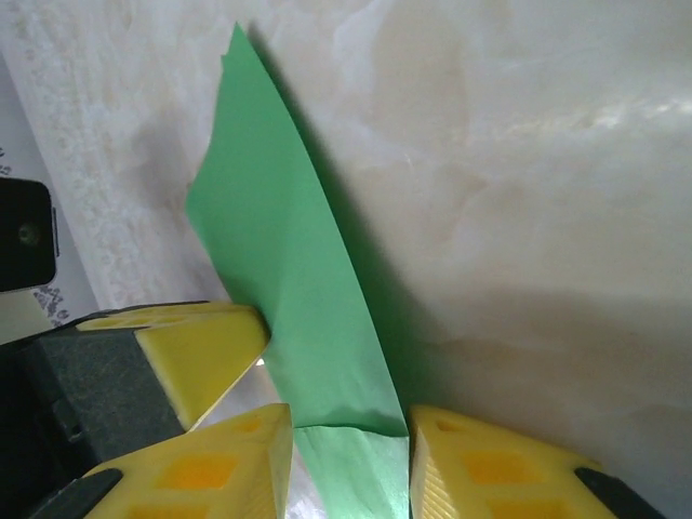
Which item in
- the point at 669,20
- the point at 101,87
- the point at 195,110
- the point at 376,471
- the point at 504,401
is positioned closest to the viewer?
the point at 669,20

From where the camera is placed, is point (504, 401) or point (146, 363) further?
point (146, 363)

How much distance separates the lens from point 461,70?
2.59 inches

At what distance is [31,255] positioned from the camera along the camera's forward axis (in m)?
0.166

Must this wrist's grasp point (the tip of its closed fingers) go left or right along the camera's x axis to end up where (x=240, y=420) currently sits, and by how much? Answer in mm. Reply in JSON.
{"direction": "left", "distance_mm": 21}

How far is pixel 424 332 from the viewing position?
92mm

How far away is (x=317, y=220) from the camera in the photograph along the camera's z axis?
0.344 ft

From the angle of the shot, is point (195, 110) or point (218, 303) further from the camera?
point (218, 303)

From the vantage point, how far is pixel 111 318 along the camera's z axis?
16.1cm

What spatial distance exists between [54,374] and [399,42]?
142 millimetres

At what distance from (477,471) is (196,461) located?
47mm

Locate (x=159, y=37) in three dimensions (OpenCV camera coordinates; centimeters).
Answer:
(-6.5, -8.0, 14.8)

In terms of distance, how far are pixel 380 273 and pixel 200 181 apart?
90 mm

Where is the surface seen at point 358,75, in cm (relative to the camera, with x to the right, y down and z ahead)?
(0.2, -3.7, 8.3)

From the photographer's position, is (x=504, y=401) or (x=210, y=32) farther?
(x=210, y=32)

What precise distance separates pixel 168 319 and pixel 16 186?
0.271 ft

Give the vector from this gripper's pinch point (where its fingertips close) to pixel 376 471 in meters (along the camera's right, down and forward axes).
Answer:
(0.008, 0.023, 0.025)

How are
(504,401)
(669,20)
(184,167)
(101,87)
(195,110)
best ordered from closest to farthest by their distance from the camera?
(669,20), (504,401), (195,110), (184,167), (101,87)

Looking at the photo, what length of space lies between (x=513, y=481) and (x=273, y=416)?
44 mm

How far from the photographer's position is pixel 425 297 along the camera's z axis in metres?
0.088

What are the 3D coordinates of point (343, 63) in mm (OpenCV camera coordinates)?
(-1, -40, 84)

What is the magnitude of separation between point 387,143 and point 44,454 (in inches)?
5.88

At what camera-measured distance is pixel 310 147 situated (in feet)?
0.333

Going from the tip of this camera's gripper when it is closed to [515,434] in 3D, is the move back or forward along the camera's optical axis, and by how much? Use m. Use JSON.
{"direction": "back", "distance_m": 0.018}

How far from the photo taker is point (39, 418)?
0.140 m

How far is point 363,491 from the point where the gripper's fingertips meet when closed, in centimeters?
4.9

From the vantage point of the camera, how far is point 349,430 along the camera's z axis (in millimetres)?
123
